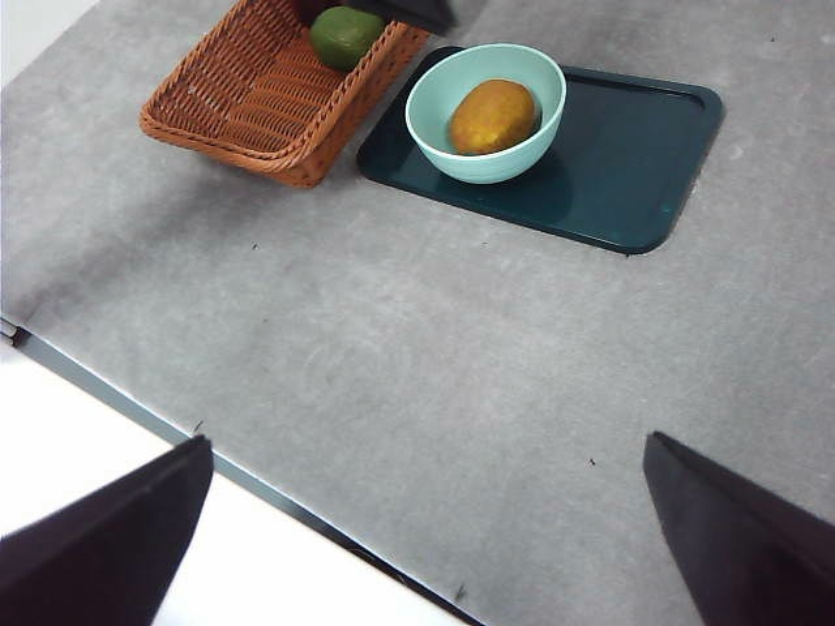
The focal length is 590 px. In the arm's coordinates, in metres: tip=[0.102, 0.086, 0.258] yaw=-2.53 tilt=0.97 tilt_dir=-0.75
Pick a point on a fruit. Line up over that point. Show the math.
Fruit: pixel (493, 118)
Going straight down, the gripper lands at: (553, 600)
Error right in the picture ≈ -0.003 m
Error up in the picture ≈ 0.318 m
Picture right, in the arm's axes = (cos(yaw), sin(yaw)) = (cos(-2.53), sin(-2.53)) = (-0.819, -0.574)
Picture up, in the arm's axes = (-sin(yaw), cos(yaw)) = (0.574, -0.819)
Move = error right × picture right + error up × picture up = -0.003 × (-0.819, -0.574) + 0.318 × (0.574, -0.819) = (0.185, -0.259) m
Target = tip + move = (0.102, 0.086) + (0.185, -0.259) = (0.287, -0.173) m
Length of the move = √(0.185² + (-0.259)²) = 0.318 m
Already lined up (within 0.02 m)? 0.318 ≥ 0.02, so no
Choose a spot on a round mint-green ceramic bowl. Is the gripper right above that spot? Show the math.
Round mint-green ceramic bowl: pixel (441, 88)
Going straight down, the gripper lands at: (553, 600)
Error right in the picture ≈ -0.042 m
Error up in the picture ≈ 0.364 m
Picture right, in the arm's axes = (cos(yaw), sin(yaw)) = (cos(-2.53), sin(-2.53)) = (-0.819, -0.574)
Picture up, in the arm's axes = (-sin(yaw), cos(yaw)) = (0.574, -0.819)
Move = error right × picture right + error up × picture up = -0.042 × (-0.819, -0.574) + 0.364 × (0.574, -0.819) = (0.243, -0.274) m
Target = tip + move = (0.102, 0.086) + (0.243, -0.274) = (0.345, -0.188) m
Length of the move = √(0.243² + (-0.274)²) = 0.366 m
Lined up (within 0.02 m)? 0.366 ≥ 0.02, so no
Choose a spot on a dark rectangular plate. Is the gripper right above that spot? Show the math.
Dark rectangular plate: pixel (607, 188)
Going straight down, the gripper lands at: (553, 600)
Error right in the picture ≈ 0.072 m
Error up in the picture ≈ 0.275 m
Picture right, in the arm's axes = (cos(yaw), sin(yaw)) = (cos(-2.53), sin(-2.53)) = (-0.819, -0.574)
Picture up, in the arm's axes = (-sin(yaw), cos(yaw)) = (0.574, -0.819)
Move = error right × picture right + error up × picture up = 0.072 × (-0.819, -0.574) + 0.275 × (0.574, -0.819) = (0.099, -0.267) m
Target = tip + move = (0.102, 0.086) + (0.099, -0.267) = (0.201, -0.181) m
Length of the move = √(0.099² + (-0.267)²) = 0.285 m
Lined up (within 0.02 m)? 0.285 ≥ 0.02, so no
